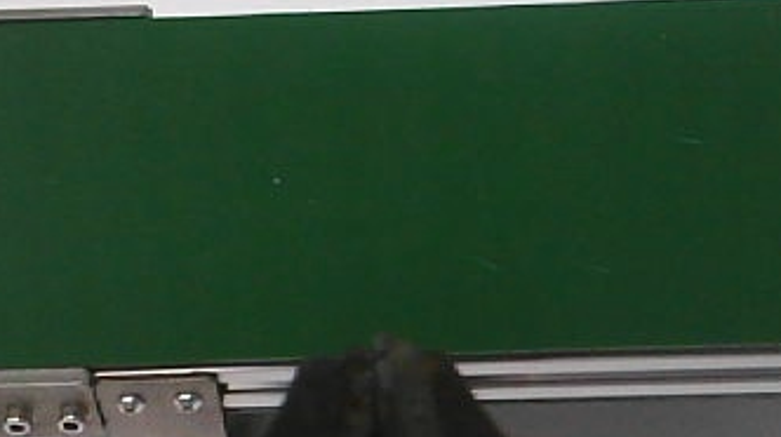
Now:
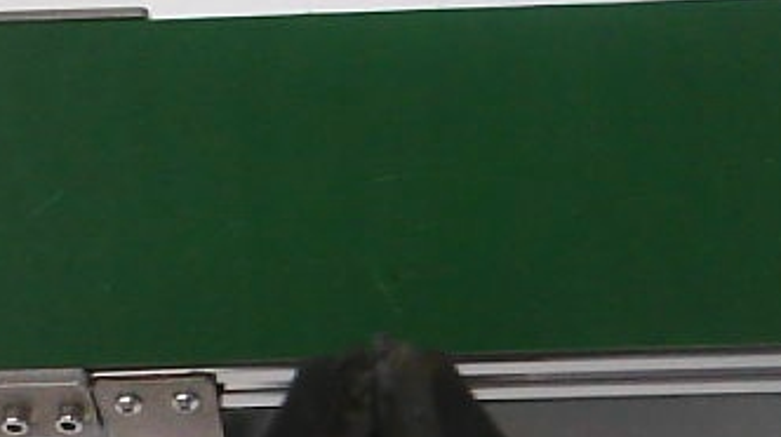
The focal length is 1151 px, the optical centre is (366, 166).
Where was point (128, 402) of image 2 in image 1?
[130, 402]
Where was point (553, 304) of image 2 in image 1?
[556, 304]
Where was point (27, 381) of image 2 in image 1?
[29, 381]
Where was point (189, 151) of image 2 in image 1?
[191, 151]
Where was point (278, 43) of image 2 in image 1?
[280, 42]
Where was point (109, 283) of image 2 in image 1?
[111, 283]
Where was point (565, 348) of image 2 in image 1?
[568, 349]
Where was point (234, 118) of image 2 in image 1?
[236, 118]
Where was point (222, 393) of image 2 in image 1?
[224, 393]
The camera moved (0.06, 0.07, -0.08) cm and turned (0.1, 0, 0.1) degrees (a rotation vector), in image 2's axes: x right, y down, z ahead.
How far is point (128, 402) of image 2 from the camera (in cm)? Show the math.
Match in image 1: (130, 402)
Lens distortion: small
Without the rotation = (130, 402) rotated by (-0.1, 0, -0.1) degrees = (130, 405)
Shift in y = 405 - 402 = 3 px, too small to triangulate
Estimated depth: about 31.9 cm
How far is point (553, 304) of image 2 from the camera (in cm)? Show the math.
Match in image 1: (556, 304)
Lens distortion: small
Without the rotation = (556, 304) rotated by (-0.1, 0, -0.1) degrees = (556, 306)
Shift in x = 556 - 553 = 3 px, too small to triangulate
Estimated depth: about 32.5 cm
